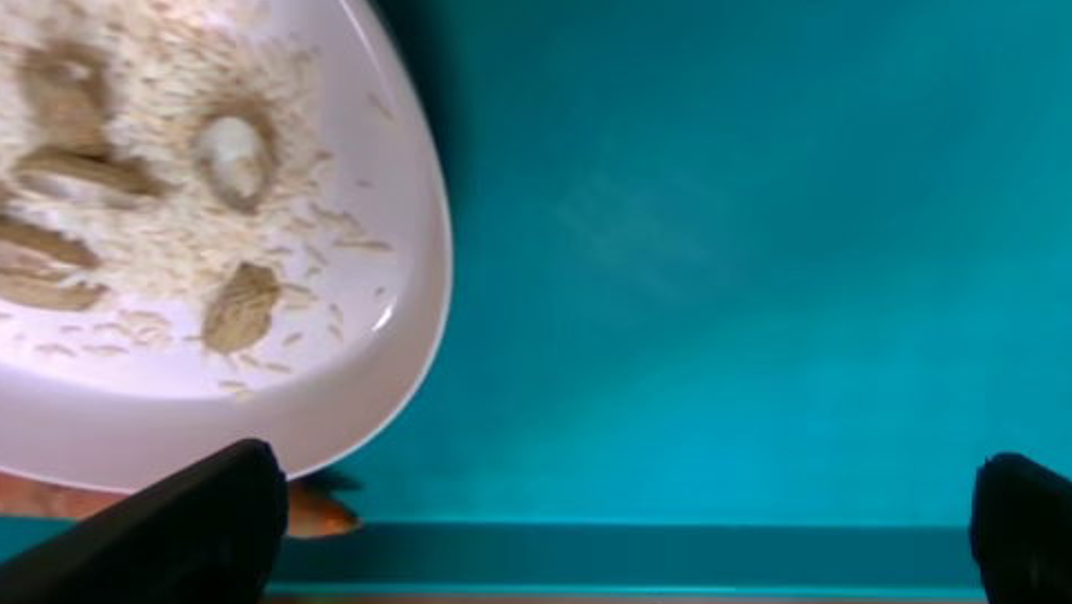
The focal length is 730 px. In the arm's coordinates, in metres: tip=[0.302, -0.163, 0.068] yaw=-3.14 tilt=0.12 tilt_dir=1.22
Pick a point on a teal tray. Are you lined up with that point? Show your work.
Teal tray: at (879, 81)
Where the gripper would land: (641, 199)
Error right in the picture: about 0.045 m
Error up in the picture: about 0.029 m
Picture right, in the arm's axes = (cos(yaw), sin(yaw)) = (cos(-3.14), sin(-3.14)) = (-1.000, -0.002)
Picture up, in the arm's axes = (-sin(yaw), cos(yaw)) = (0.002, -1.000)
Move = error right * picture right + error up * picture up = 0.045 * (-1.000, -0.002) + 0.029 * (0.002, -1.000) = (-0.045, -0.029) m
Target = tip + move = (0.302, -0.163) + (-0.045, -0.029) = (0.257, -0.192) m
Length of the move = sqrt((-0.045)^2 + (-0.029)^2) = 0.054 m
Lined up (within 0.02 m)? 0.054 >= 0.02, so no
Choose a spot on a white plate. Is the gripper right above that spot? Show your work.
White plate: at (65, 420)
Where the gripper would land: (641, 199)
Error right in the picture: about -0.150 m
Error up in the picture: about -0.066 m
Picture right, in the arm's axes = (cos(yaw), sin(yaw)) = (cos(-3.14), sin(-3.14)) = (-1.000, -0.002)
Picture up, in the arm's axes = (-sin(yaw), cos(yaw)) = (0.002, -1.000)
Move = error right * picture right + error up * picture up = -0.150 * (-1.000, -0.002) + (-0.066) * (0.002, -1.000) = (0.150, 0.066) m
Target = tip + move = (0.302, -0.163) + (0.150, 0.066) = (0.452, -0.097) m
Length of the move = sqrt(0.150^2 + 0.066^2) = 0.164 m
Lined up (within 0.02 m)? 0.164 >= 0.02, so no
